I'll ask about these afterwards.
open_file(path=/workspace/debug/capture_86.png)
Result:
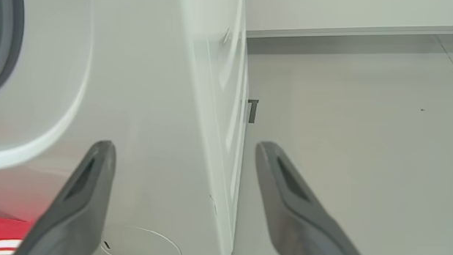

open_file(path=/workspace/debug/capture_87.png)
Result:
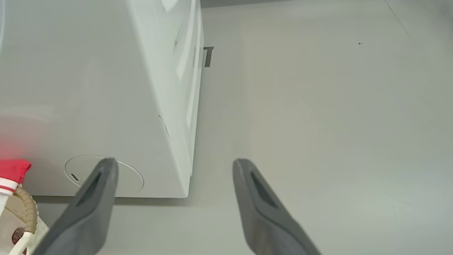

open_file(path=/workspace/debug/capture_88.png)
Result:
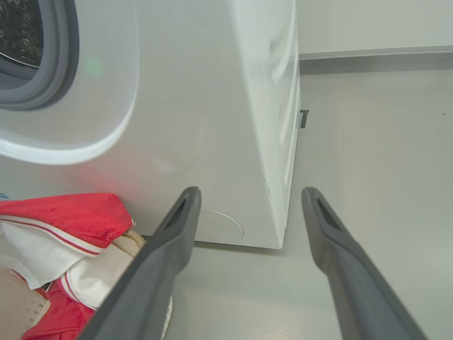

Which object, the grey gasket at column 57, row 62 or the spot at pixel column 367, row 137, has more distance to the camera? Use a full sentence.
Checking the grey gasket at column 57, row 62 against the spot at pixel column 367, row 137, the farther from the camera turns out to be the spot at pixel column 367, row 137.
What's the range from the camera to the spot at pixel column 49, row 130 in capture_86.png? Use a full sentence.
The camera sees the spot at pixel column 49, row 130 in capture_86.png at a depth of 0.318 meters.
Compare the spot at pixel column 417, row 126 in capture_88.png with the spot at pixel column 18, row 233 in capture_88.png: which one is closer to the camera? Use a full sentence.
Comparing how far the spot at pixel column 417, row 126 in capture_88.png and the spot at pixel column 18, row 233 in capture_88.png are from the camera, the nearer is the spot at pixel column 18, row 233 in capture_88.png.
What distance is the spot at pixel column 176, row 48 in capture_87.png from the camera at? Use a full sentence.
By my estimate, the spot at pixel column 176, row 48 in capture_87.png is 0.375 meters from the camera.
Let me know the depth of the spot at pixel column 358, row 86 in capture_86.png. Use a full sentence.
From the lens, the spot at pixel column 358, row 86 in capture_86.png is about 0.864 meters away.
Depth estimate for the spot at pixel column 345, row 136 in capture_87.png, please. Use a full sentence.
The camera sees the spot at pixel column 345, row 136 in capture_87.png at a depth of 0.535 meters.
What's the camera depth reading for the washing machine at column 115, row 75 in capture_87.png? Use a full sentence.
The washing machine at column 115, row 75 in capture_87.png sits 0.242 meters from the camera.
